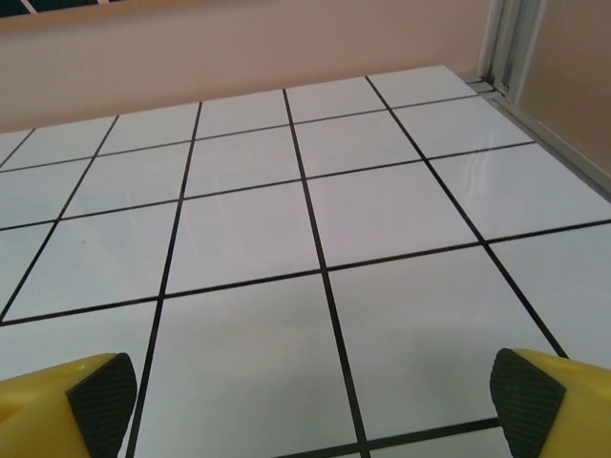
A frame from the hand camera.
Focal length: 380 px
Prompt: Compute the norm of the vector from the spot at pixel (291, 389) to the spot at pixel (334, 217). (Unit: meters) Answer in JSON.
Response: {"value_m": 0.127}

Prompt: Determine whether the spot at pixel (71, 125) is positioned at a distance of less than 0.7m from the camera. Answer in JSON.
Response: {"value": true}

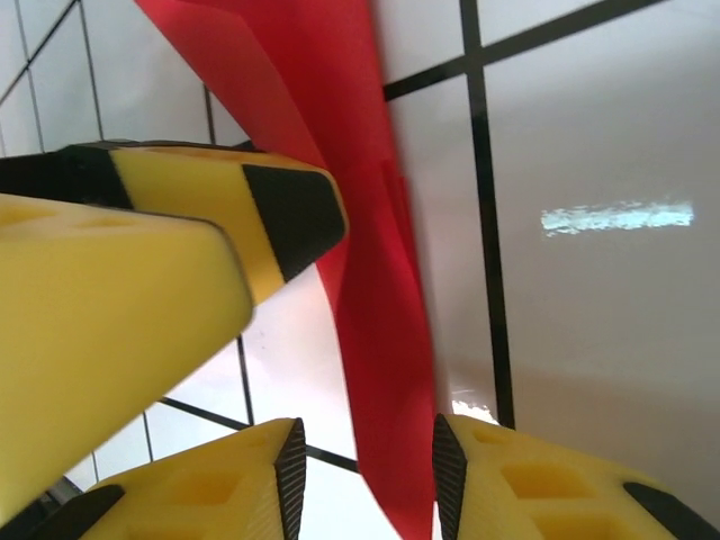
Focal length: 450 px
Prompt: Compute the norm of the vector from the spot at pixel (417, 336) to the spot at pixel (327, 36). (Unit: meters) Answer in JSON.
Response: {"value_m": 0.077}

Prompt: Determine whether the spot at pixel (588, 417) is positioned at a distance of less than 0.2m from the camera. Answer in JSON.
Response: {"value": true}

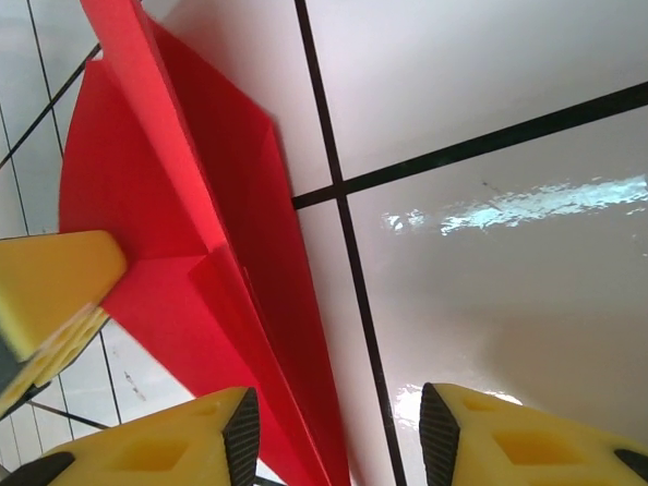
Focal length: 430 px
Prompt: Compute the norm of the vector from the spot at pixel (610, 39) to the spot at pixel (490, 51). (Unit: meters) Answer in JSON.
Response: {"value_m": 0.022}

Prompt: Determine whether the spot at pixel (625, 88) is positioned at a distance of less than 0.05m from the camera. Answer in JSON.
Response: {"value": false}

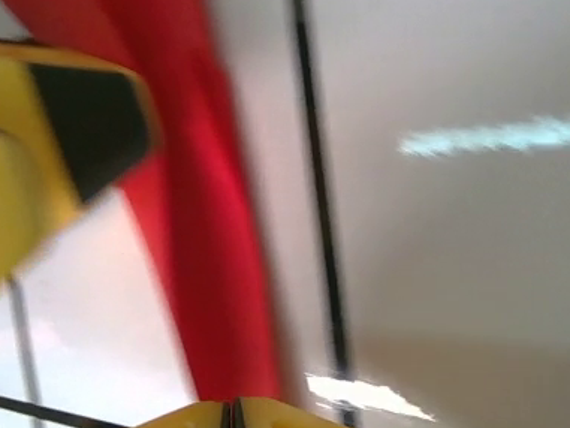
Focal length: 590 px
Prompt: Compute the norm of the vector from the spot at pixel (388, 362) to the spot at pixel (45, 45). (Unit: meters) Answer in JSON.
Response: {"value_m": 0.103}

Prompt: Determine whether the spot at pixel (80, 23) is positioned at a distance of less than 0.062m from the camera. Answer in JSON.
Response: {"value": false}

